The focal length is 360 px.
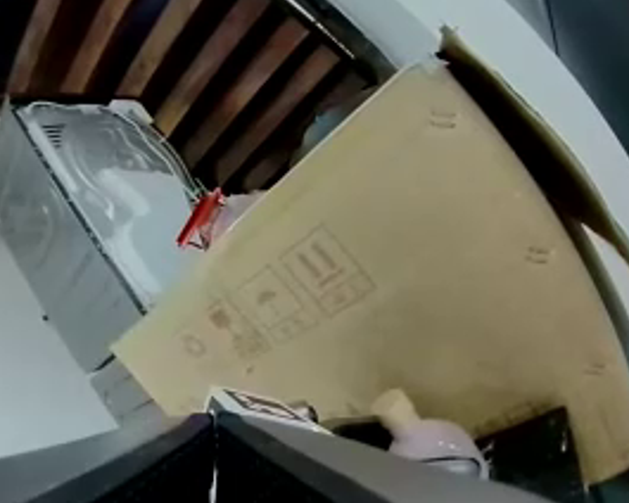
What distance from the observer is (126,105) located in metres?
1.127

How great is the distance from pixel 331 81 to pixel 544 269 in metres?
1.960

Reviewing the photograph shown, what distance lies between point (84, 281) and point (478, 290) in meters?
0.945

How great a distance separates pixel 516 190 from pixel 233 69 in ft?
6.070

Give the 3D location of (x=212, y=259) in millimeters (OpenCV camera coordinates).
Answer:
(-93, 8, 322)

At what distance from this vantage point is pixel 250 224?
11.70 inches

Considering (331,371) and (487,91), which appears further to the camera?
(331,371)

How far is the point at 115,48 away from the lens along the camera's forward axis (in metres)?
1.327

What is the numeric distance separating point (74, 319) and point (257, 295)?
2.985 feet

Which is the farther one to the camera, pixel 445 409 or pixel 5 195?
pixel 5 195

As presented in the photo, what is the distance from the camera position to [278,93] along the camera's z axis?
194.3cm

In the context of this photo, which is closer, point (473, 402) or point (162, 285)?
point (473, 402)

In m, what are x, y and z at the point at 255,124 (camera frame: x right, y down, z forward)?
(-0.335, -0.765, 2.056)

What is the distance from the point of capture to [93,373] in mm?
976

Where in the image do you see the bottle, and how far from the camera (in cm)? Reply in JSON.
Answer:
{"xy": [435, 444], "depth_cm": 25.9}

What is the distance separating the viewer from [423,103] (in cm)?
23.7

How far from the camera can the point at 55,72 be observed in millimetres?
1302

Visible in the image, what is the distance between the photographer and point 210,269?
0.326m
